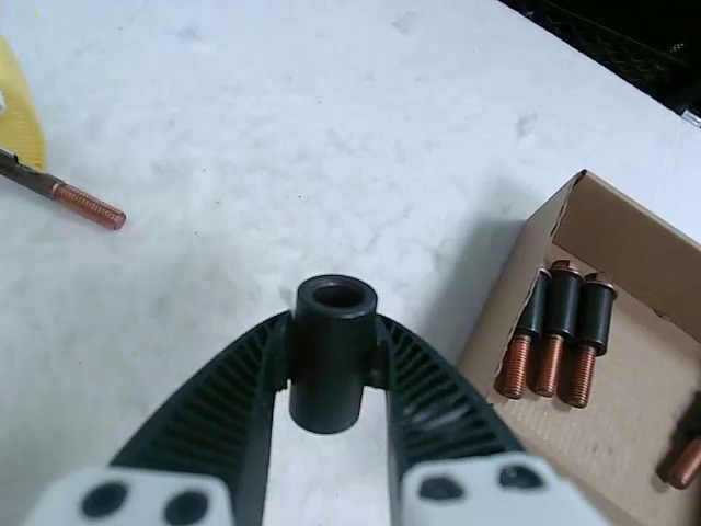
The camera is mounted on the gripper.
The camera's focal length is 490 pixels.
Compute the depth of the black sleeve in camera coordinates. 12.0 centimeters
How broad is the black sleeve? 2.2 centimeters
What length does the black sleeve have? 4.2 centimeters
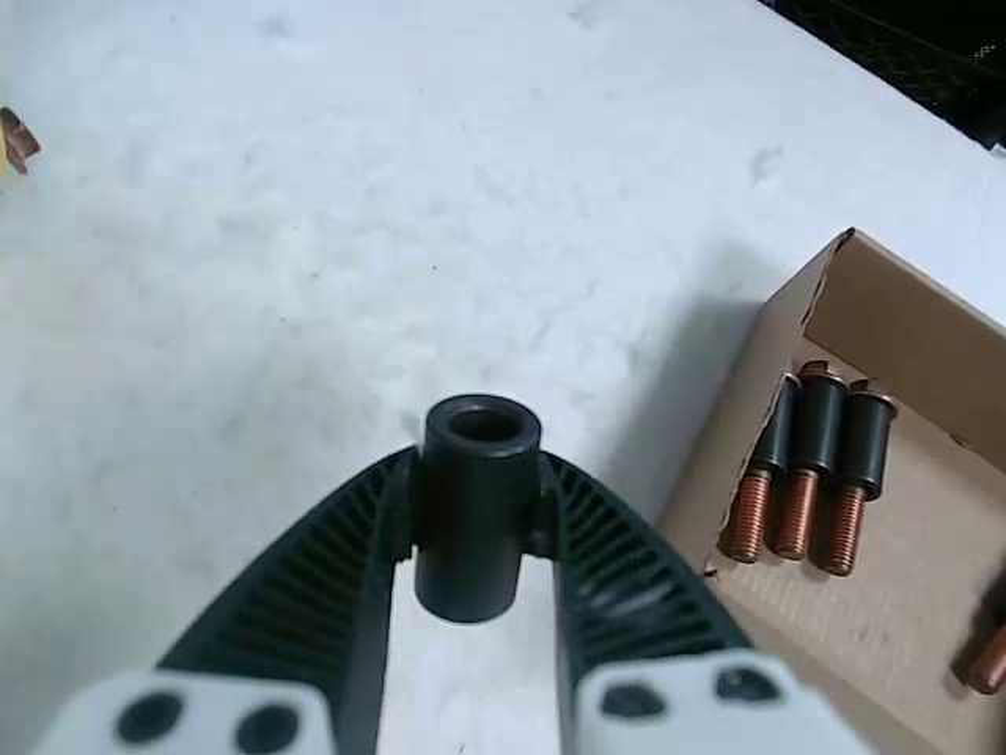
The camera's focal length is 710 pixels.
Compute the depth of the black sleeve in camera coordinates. 12.3 centimeters
